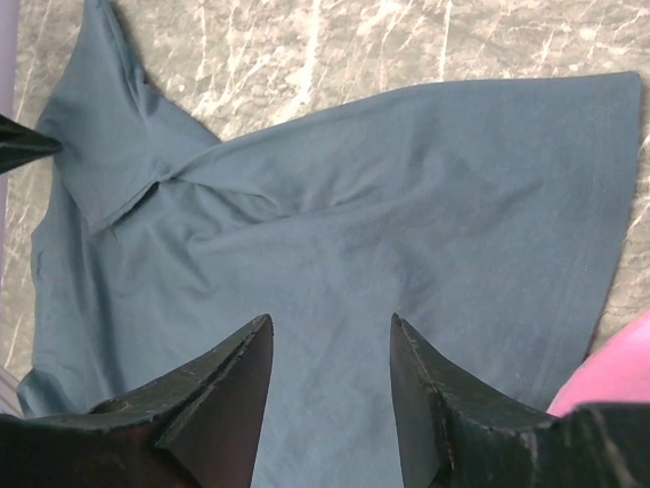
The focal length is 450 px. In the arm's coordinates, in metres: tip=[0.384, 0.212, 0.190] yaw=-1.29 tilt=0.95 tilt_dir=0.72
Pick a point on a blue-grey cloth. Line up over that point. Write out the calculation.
Blue-grey cloth: at (462, 208)
Where the gripper would land: (475, 287)
Gap right in the image ≈ -0.009 m
Gap up in the image ≈ 0.052 m
Image right, in the arm's axes = (cos(yaw), sin(yaw)) = (cos(-1.29), sin(-1.29)) = (0.277, -0.961)
Image up, in the arm's axes = (-sin(yaw), cos(yaw)) = (0.961, 0.277)
Move = gap right × image right + gap up × image up = -0.009 × (0.277, -0.961) + 0.052 × (0.961, 0.277) = (0.047, 0.023) m
Target = tip + move = (0.384, 0.212) + (0.047, 0.023) = (0.431, 0.235) m
Distance to move = √(0.047² + 0.023²) = 0.052 m
Lined up already (within 0.02 m)? 0.052 ≥ 0.02, so no
